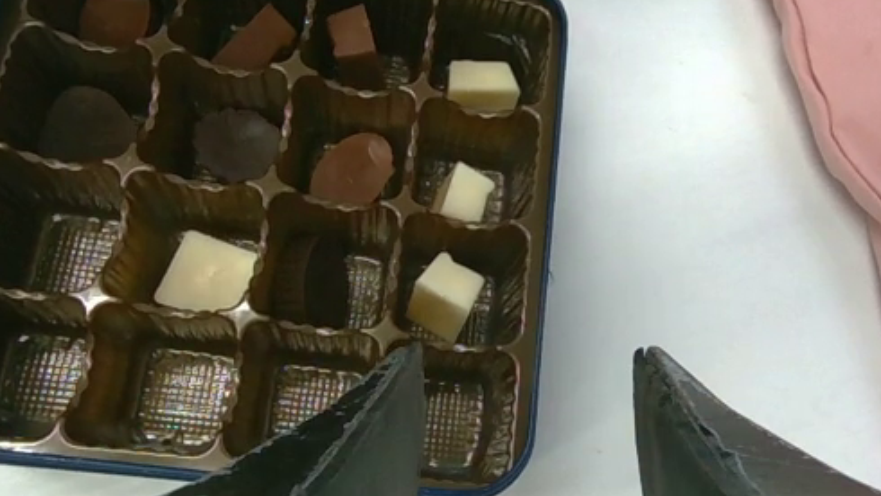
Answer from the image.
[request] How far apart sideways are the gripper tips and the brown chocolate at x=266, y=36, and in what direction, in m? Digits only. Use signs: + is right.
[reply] -0.097
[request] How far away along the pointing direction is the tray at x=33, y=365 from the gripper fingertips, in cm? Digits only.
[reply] 5.6
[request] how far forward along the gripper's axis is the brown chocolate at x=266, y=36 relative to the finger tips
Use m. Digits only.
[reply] 0.166
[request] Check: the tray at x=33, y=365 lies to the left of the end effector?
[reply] Yes
